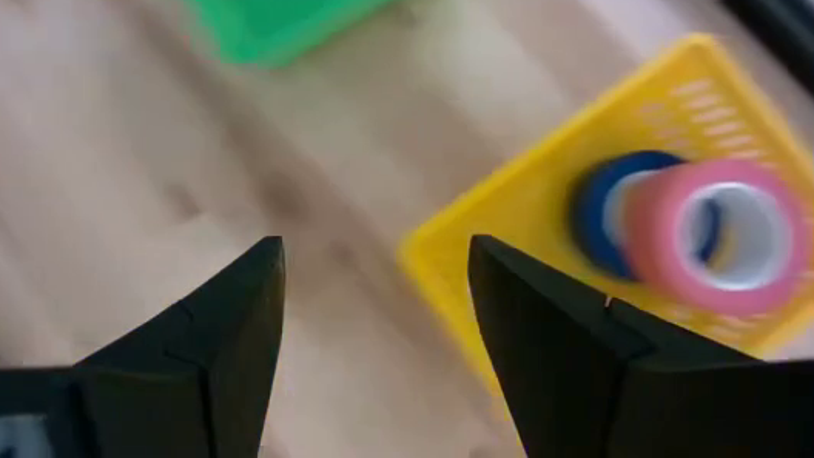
Query: Forward gap along the approach axis between gripper tips and the dark blue tape roll at (609, 205), in cm? Format: JSON
Result: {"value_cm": 11.3}
Query: Should the TCP slide left or right to align with the yellow basket at (528, 204)? Format: JSON
Result: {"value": "right"}
Query: Along the gripper's axis, how far is the red tape roll at (717, 236) ahead of the jaws, in cm? Format: JSON
Result: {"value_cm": 10.2}
Query: How far ahead of the fingertips is the yellow basket at (528, 204), measured along the gripper's pointing direction, in cm? Format: JSON
Result: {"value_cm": 13.2}
